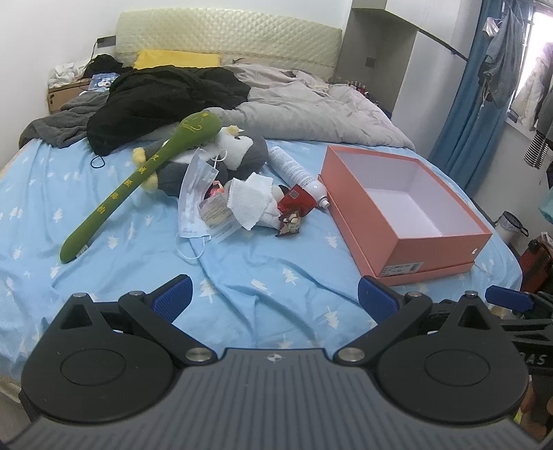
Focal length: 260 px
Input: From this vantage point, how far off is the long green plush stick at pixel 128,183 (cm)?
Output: Somewhere near 42.7cm.
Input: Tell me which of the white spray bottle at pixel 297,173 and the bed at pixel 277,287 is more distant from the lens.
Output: The farther one is the white spray bottle.
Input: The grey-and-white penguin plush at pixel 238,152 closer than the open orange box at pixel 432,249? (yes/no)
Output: no
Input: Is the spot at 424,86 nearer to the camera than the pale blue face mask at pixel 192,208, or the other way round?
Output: The pale blue face mask at pixel 192,208, by the look of it.
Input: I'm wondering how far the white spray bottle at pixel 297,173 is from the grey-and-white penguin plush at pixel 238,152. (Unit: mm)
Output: Somewhere around 148mm.
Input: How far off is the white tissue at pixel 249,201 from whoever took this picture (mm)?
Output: I'd estimate 453mm.
